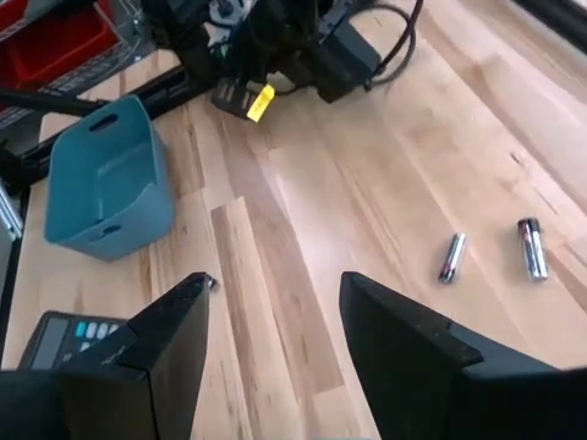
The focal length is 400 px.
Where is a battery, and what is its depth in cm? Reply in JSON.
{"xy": [530, 230], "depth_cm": 31.6}
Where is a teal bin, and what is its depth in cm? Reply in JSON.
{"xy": [121, 144], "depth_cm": 58.7}
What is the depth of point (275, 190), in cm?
45.6
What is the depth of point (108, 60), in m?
2.283
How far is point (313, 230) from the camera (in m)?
0.408
